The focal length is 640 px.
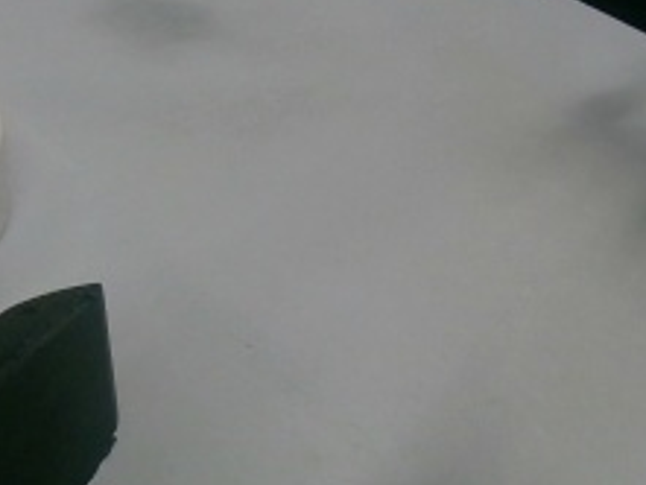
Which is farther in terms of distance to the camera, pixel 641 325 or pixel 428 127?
pixel 428 127

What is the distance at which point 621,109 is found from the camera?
40.0 cm

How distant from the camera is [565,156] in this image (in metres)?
0.335

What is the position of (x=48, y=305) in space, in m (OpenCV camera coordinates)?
(-0.035, 0.008, 0.082)

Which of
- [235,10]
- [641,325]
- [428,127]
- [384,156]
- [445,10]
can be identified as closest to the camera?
[641,325]

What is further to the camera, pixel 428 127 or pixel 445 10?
pixel 445 10

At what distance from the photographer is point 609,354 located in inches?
8.99

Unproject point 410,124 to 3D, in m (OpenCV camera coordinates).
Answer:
(0.044, -0.059, 0.318)

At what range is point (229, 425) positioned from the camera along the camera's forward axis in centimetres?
17.3

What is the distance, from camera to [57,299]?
8.3 centimetres

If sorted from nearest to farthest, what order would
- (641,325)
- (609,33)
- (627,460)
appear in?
(627,460)
(641,325)
(609,33)

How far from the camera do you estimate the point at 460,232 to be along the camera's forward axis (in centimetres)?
26.3

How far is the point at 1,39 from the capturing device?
0.282 metres

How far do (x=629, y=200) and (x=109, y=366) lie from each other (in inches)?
11.81

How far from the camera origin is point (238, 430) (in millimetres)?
172

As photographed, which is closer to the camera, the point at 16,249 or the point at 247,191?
the point at 16,249

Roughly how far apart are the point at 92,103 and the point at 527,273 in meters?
0.190

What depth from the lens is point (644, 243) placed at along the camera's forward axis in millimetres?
290

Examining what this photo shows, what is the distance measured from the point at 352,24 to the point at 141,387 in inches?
11.07

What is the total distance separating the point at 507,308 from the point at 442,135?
11.5 cm

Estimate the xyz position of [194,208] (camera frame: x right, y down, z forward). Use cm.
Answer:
(-4.6, -1.2, 23.4)

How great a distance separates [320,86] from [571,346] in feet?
0.580

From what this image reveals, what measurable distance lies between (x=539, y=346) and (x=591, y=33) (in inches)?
14.33
